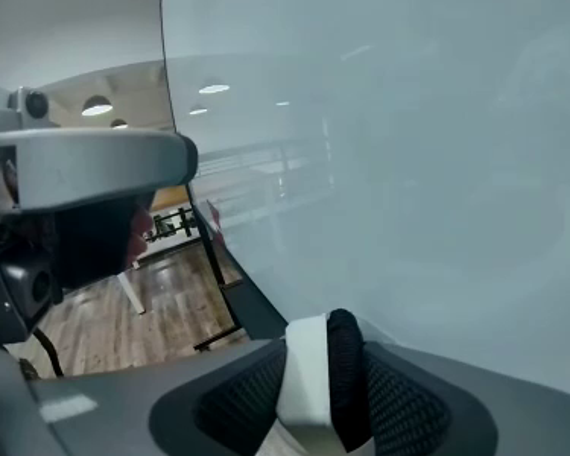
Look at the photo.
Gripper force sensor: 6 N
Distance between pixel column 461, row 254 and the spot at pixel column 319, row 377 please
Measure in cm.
8.6 cm

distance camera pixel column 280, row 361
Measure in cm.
10.0 cm

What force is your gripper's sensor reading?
My gripper's force sensor reads 6 N.

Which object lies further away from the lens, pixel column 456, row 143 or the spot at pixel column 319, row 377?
the spot at pixel column 319, row 377

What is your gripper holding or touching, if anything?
My gripper seems to be holding a white and black object against a large, smooth, pale surface.

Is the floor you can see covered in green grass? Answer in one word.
No

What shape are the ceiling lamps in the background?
The ceiling lamps look round and dome-shaped.

